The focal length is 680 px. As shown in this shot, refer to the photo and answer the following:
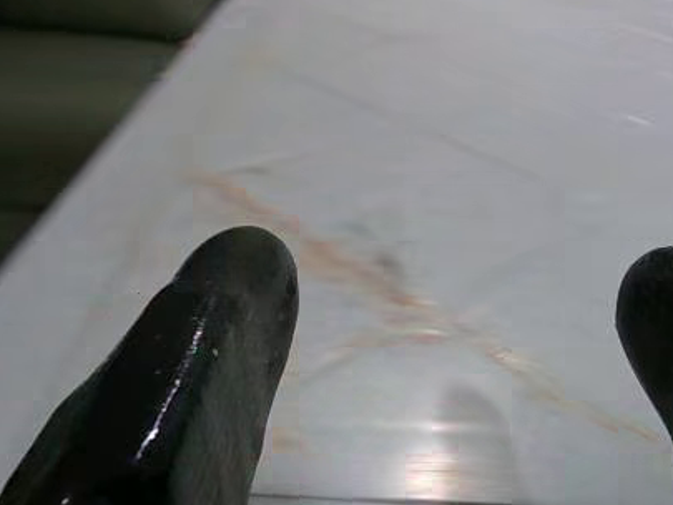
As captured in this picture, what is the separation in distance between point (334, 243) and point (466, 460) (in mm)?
100

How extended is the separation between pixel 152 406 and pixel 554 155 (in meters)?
0.29

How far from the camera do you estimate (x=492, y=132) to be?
13.50 inches

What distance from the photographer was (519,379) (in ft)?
0.62

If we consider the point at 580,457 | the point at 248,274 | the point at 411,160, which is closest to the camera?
the point at 248,274

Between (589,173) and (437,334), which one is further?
(589,173)

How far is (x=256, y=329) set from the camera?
8.7 centimetres

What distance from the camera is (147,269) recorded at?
224 mm

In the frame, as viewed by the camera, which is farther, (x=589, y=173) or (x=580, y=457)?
(x=589, y=173)

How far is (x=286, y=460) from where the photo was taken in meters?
0.16

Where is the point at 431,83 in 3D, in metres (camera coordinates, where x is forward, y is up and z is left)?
(0.398, 0.101, -0.056)

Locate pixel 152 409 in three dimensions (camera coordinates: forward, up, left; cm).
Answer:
(6.5, -1.4, 1.6)

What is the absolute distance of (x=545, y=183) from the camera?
29.5 cm

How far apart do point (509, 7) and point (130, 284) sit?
510 millimetres

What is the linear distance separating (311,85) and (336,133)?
6.8cm

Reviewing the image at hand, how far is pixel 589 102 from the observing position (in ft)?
1.29

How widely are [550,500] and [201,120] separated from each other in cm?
23.8

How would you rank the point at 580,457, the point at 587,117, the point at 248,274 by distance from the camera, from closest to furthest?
the point at 248,274 → the point at 580,457 → the point at 587,117

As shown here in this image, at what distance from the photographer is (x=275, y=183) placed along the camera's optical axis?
27.8cm

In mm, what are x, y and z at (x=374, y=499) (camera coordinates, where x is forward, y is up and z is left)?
(155, -54, -9)

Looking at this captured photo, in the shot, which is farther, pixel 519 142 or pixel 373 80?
pixel 373 80

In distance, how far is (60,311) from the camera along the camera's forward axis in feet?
0.67

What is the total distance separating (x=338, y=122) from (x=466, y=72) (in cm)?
12.6
